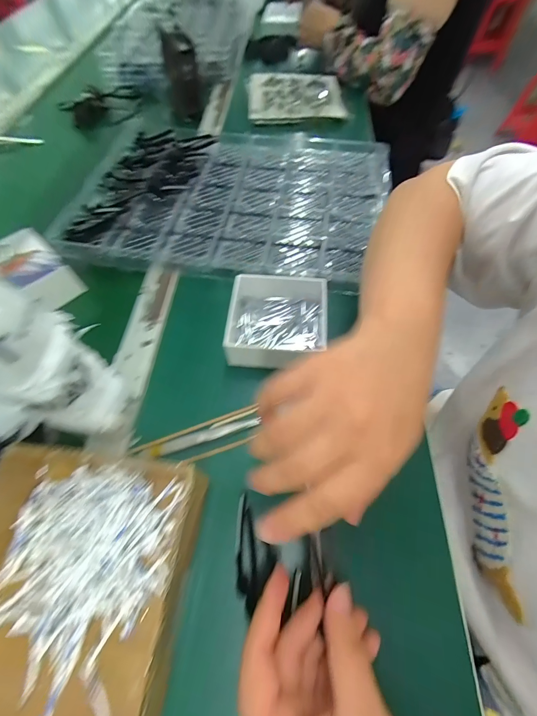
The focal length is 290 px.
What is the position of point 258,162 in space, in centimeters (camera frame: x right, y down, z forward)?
(-1.7, -32.4, 47.9)

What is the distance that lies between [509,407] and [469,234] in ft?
0.487

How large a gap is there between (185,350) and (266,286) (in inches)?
5.42

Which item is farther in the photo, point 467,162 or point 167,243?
point 167,243

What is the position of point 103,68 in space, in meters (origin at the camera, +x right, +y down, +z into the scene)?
(-0.367, -0.646, 0.643)

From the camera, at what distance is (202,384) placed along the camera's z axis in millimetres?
400

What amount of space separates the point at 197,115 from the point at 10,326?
2.200 feet

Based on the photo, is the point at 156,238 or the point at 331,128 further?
the point at 331,128

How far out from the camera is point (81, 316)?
0.429m

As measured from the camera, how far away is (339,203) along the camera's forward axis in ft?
1.379

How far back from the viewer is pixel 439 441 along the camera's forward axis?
13.69 inches

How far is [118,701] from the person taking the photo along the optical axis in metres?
0.198

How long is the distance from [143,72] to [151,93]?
39mm

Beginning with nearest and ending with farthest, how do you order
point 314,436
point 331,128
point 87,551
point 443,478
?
1. point 314,436
2. point 87,551
3. point 443,478
4. point 331,128

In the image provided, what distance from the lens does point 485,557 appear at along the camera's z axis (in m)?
0.249

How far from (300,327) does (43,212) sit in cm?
70.5

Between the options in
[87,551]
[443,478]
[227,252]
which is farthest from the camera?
[227,252]

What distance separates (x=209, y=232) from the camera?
0.400 m

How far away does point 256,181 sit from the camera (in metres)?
0.453

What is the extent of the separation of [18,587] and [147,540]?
0.101m

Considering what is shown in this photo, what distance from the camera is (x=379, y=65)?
1.956 ft

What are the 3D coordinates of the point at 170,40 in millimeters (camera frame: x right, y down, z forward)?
(-176, -571, 518)

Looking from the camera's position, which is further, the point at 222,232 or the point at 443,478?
the point at 222,232
